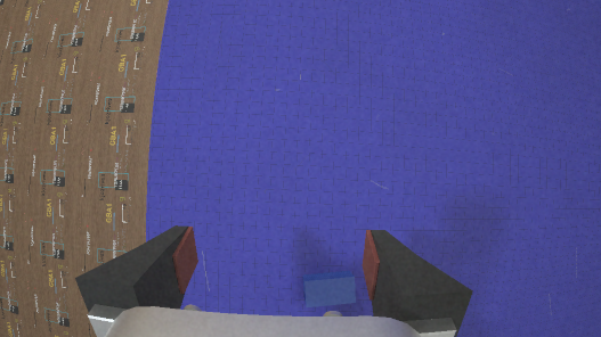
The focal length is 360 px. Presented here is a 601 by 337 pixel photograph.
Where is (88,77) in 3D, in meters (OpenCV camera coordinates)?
(-0.640, -0.279, 0.936)

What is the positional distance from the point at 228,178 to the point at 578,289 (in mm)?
347

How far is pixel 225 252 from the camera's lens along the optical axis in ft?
0.824

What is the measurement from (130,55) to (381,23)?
912mm

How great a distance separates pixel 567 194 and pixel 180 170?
0.338 meters

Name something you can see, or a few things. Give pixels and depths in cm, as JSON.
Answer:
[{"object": "block", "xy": [329, 288], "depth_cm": 23.5}]

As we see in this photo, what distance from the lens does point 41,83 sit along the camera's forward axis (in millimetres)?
925

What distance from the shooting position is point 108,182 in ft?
3.027

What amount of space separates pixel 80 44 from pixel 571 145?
3.991 ft

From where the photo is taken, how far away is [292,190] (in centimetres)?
25.7

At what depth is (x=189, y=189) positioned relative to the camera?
25.2 cm

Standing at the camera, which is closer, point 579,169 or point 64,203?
point 579,169

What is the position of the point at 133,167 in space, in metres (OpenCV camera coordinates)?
(-0.464, -0.004, 0.930)

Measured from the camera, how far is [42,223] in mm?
899

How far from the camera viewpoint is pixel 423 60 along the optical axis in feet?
0.885

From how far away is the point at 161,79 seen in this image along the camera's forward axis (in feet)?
0.840
